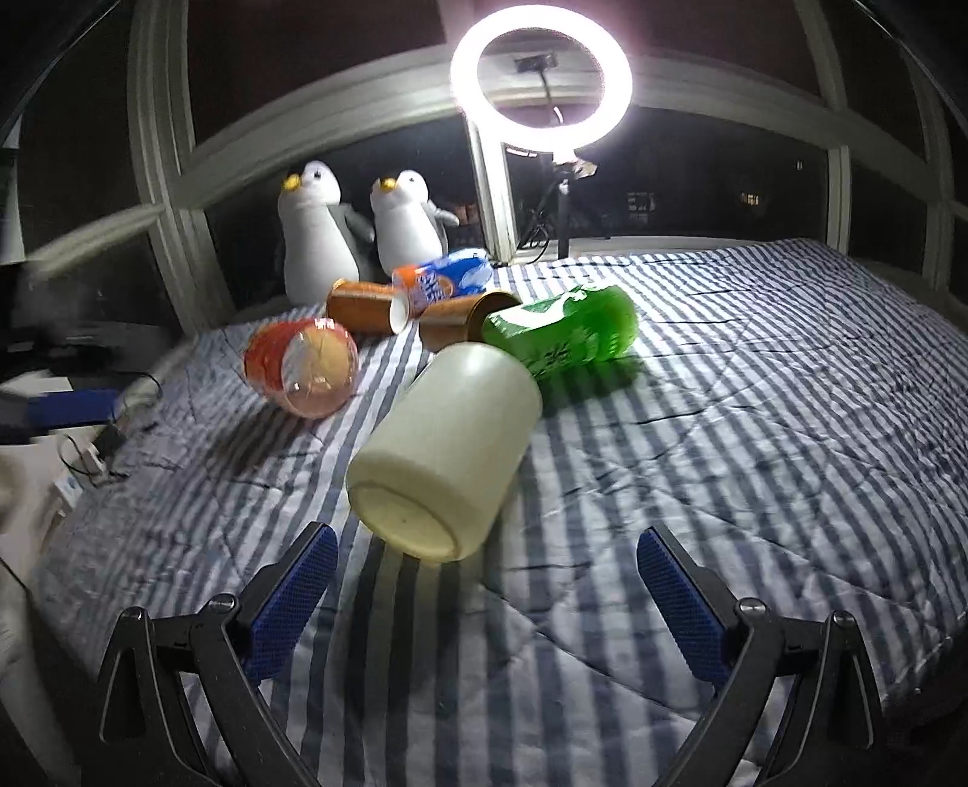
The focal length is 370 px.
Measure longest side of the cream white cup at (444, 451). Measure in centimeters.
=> about 11 centimeters
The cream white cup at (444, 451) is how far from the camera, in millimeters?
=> about 150 millimeters
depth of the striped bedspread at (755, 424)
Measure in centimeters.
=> about 22 centimeters
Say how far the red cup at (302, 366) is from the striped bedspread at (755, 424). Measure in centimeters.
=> about 36 centimeters
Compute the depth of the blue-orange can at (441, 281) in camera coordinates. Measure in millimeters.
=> about 466 millimeters
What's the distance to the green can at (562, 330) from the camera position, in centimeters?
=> about 27 centimeters
